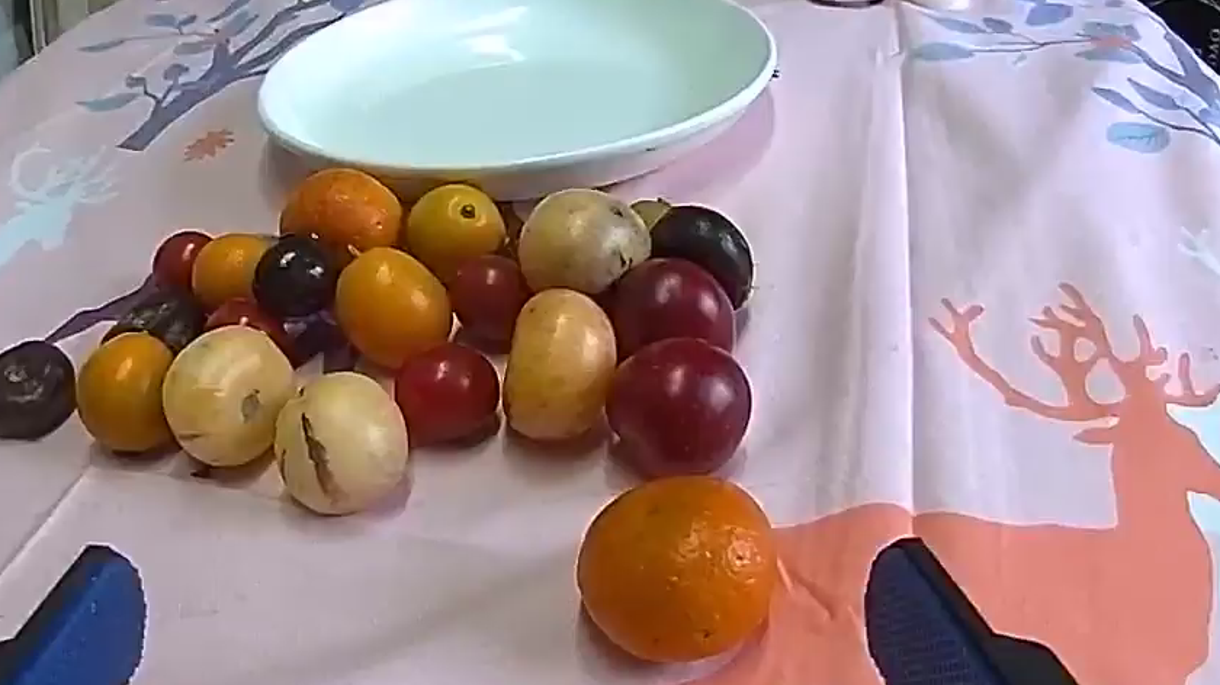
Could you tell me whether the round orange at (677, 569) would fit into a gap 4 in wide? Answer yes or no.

Yes

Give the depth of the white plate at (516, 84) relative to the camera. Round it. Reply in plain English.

About 18 in.

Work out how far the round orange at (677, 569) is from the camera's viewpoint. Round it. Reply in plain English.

It's 7 in away.

